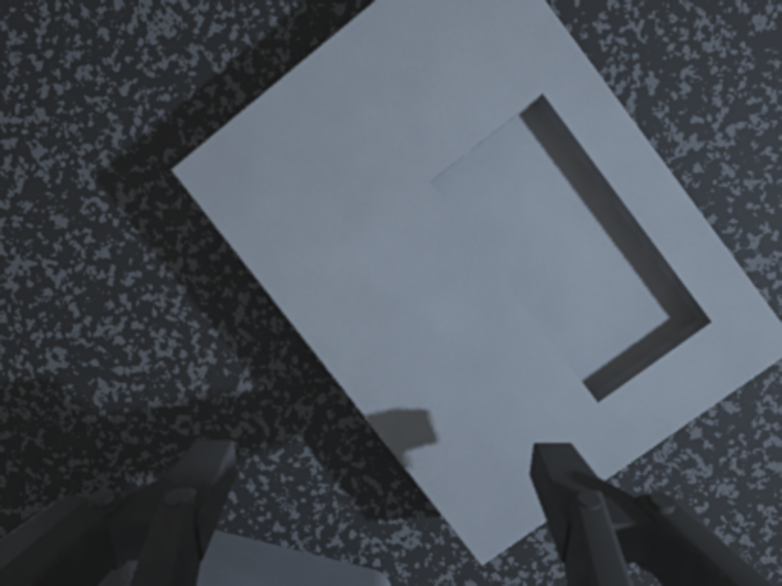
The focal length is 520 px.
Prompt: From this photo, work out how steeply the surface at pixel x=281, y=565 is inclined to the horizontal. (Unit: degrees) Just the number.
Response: 90

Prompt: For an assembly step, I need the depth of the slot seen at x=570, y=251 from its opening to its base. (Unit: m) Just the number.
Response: 0.007

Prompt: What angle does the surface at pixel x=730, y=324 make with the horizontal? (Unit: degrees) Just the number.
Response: 0

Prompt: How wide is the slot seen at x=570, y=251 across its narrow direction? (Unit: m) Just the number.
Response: 0.040

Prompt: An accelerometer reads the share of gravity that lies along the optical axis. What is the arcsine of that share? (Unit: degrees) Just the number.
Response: 85

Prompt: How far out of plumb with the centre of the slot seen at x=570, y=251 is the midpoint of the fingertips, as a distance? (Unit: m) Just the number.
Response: 0.074

